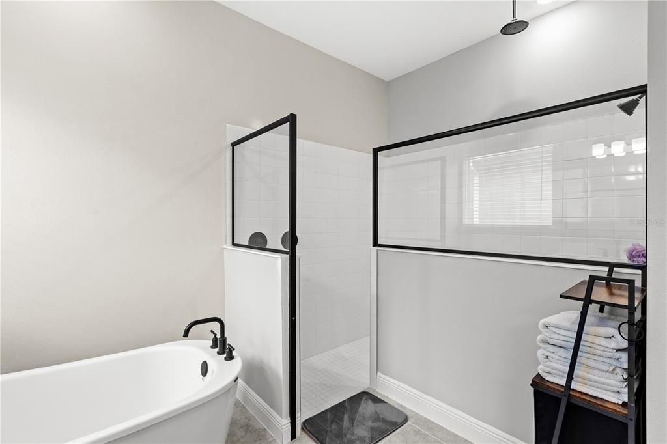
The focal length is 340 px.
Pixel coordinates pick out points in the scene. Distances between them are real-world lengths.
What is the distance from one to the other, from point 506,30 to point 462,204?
3.29 feet

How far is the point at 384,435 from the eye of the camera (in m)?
1.97

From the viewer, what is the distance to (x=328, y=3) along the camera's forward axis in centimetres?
234

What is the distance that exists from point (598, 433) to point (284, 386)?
55.2 inches

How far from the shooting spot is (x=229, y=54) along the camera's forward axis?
7.93 ft

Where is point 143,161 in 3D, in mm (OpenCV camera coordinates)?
(-1145, -367, 2039)

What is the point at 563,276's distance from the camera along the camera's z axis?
62.1 inches

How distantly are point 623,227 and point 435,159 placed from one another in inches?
42.5

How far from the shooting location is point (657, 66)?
0.48m

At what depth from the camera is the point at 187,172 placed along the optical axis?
2.21m

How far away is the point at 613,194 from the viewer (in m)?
1.89

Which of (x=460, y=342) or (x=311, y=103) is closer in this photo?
(x=460, y=342)

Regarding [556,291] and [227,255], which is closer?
[556,291]

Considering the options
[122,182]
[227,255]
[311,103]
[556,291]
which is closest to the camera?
[556,291]

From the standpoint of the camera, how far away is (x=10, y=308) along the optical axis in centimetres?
166

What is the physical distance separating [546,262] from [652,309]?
1.26m

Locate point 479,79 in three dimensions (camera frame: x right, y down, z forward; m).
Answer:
(1.21, -1.18, 2.81)

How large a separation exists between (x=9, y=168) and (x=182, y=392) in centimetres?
142

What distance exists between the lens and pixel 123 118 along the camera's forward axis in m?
1.97

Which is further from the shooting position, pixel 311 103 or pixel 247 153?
pixel 311 103

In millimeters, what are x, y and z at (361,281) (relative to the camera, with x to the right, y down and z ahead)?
(288, 605, 3434)

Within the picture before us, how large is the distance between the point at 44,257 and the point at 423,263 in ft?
6.93

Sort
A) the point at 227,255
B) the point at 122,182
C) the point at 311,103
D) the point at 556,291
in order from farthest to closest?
the point at 311,103 → the point at 227,255 → the point at 122,182 → the point at 556,291
